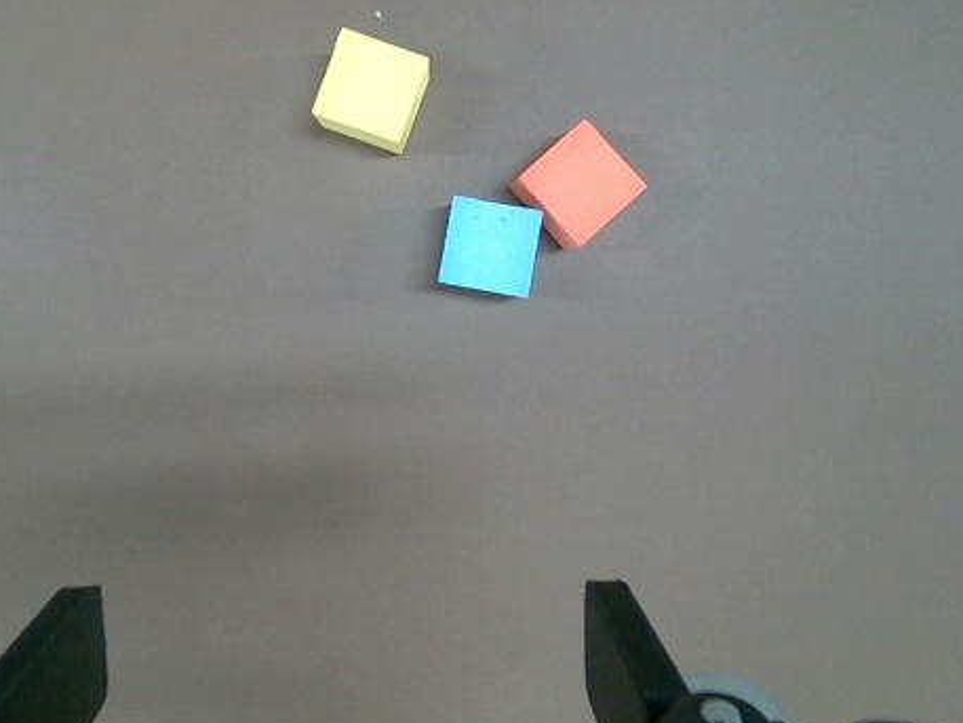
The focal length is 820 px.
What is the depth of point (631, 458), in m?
0.602
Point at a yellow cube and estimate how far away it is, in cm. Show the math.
Pixel: (374, 87)
Edges: (324, 74), (418, 107)
Apparent size = √((418 - 324)² + (107 - 74)²) = 100 px
Actual size ≈ 6.6 cm
Distance from the camera = focal length · actual size / apparent size = 820 · 6.6 / 100 = 54.1 cm
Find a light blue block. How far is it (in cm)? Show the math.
Pixel: (489, 253)
Edges: (445, 239), (536, 254)
Apparent size = √((536 - 445)² + (254 - 239)²) = 92 px
Actual size ≈ 6.1 cm
Distance from the camera = focal length · actual size / apparent size = 820 · 6.1 / 92 = 54.4 cm
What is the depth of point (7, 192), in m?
0.613
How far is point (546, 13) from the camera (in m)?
0.594
